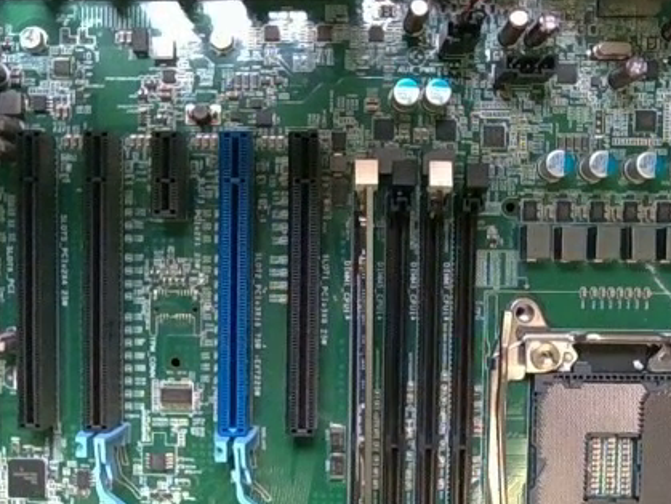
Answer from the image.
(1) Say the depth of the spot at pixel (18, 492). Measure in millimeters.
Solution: 190
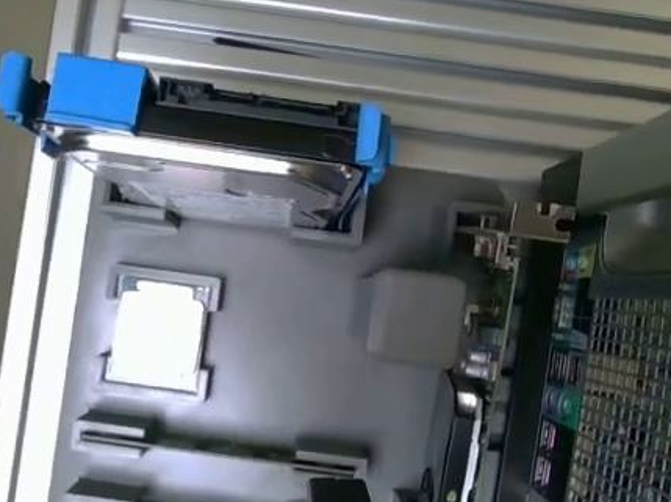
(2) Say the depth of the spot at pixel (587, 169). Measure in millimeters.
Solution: 285
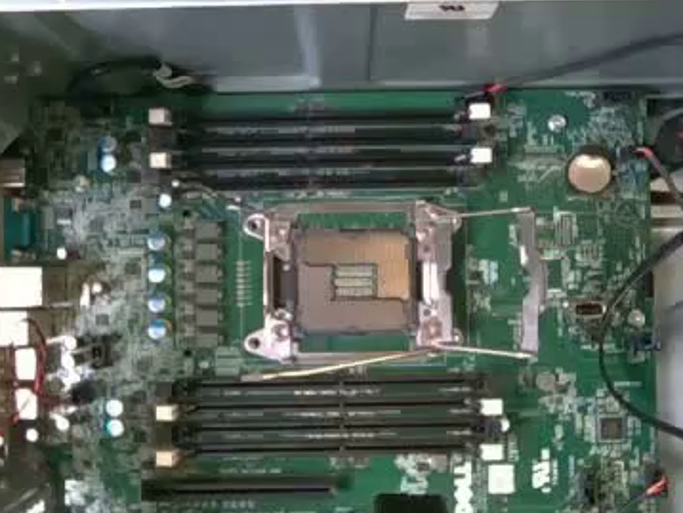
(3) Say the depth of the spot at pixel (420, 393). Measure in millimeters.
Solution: 356
